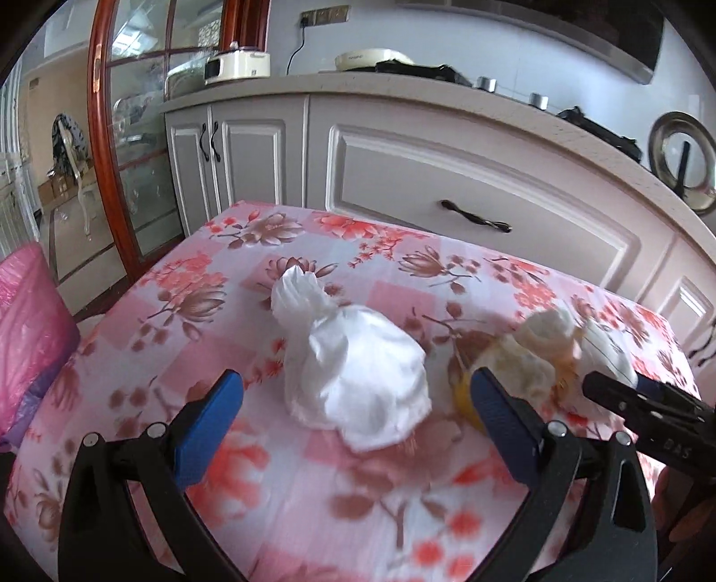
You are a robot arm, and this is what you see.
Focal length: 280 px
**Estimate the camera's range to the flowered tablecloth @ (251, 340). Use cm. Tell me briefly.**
Maybe 18.5 centimeters.

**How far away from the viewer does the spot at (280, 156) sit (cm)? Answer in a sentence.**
The depth is 56.2 centimeters.

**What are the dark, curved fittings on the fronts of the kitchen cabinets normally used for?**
They are handles, which are normally used for pulling the cabinet doors or drawers open.

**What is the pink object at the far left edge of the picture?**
It appears to be a translucent pink plastic bag.

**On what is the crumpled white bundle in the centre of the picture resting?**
The crumpled white bundle is resting on a table covered with a floral cloth.

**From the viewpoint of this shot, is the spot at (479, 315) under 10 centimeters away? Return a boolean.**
false

